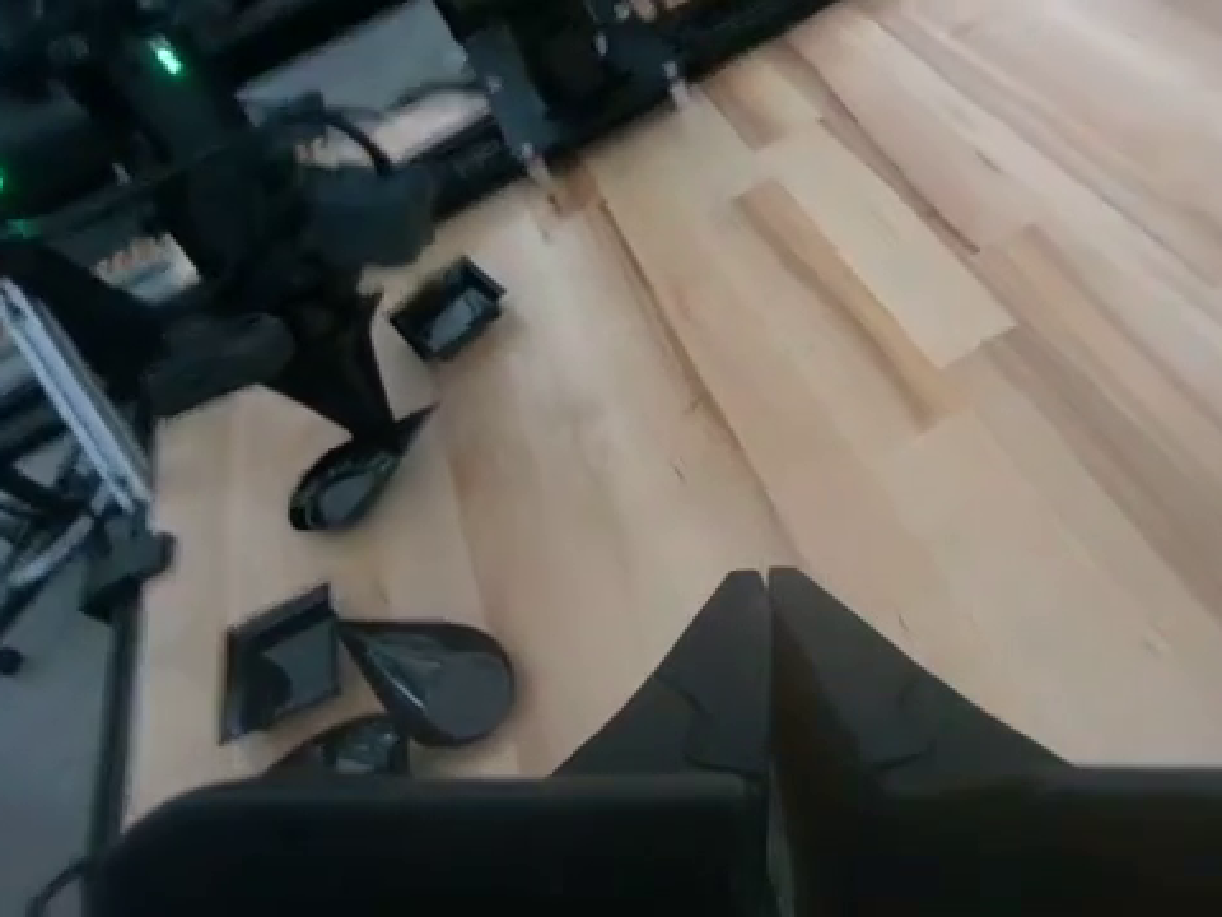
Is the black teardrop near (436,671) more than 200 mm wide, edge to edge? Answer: Nope
